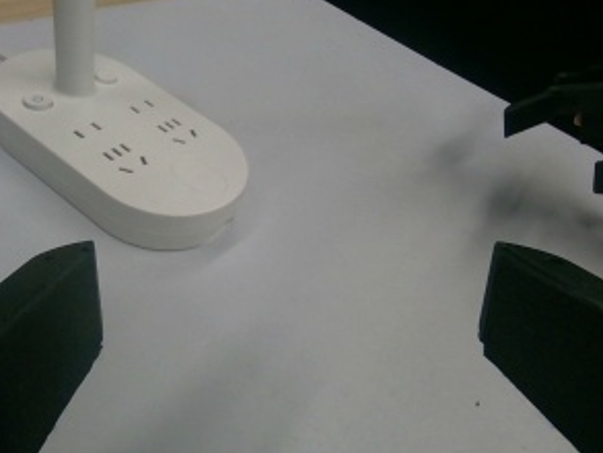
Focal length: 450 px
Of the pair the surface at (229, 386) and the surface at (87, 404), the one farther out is the surface at (229, 386).
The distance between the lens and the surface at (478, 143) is 47 cm.
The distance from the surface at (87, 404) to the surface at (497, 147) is 44 cm.
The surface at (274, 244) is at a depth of 28 cm.
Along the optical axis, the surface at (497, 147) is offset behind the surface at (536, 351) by 40 cm.
